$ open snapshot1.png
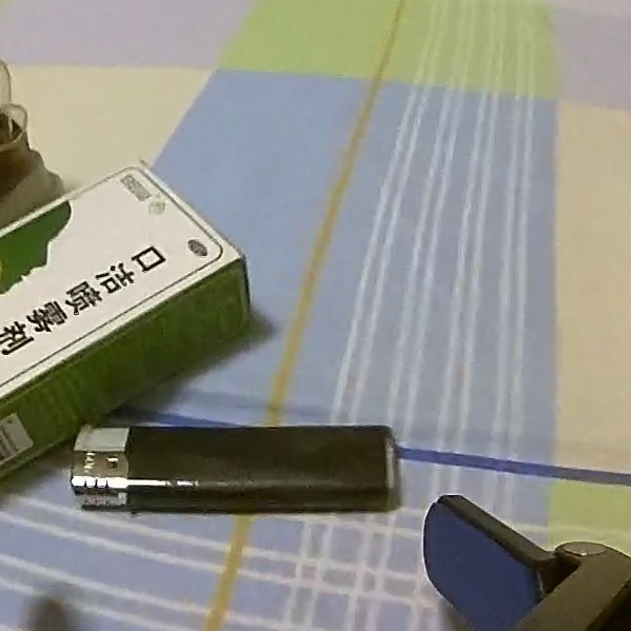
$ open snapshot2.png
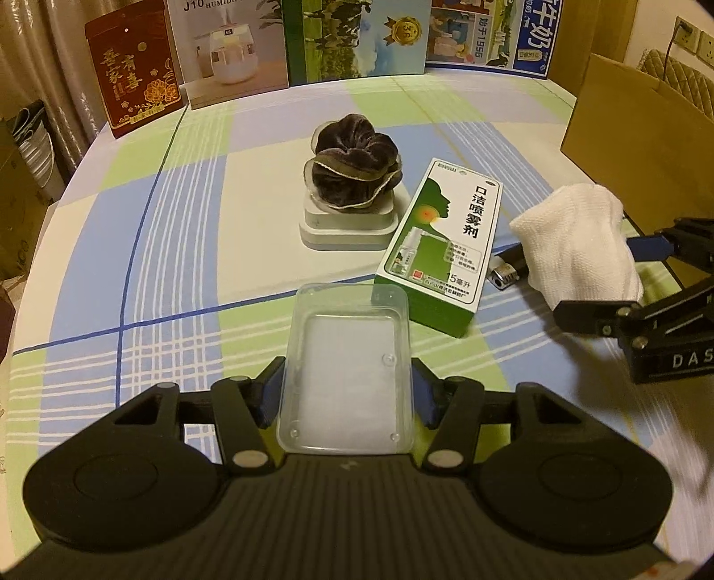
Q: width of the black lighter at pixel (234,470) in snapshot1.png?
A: 0.9 in
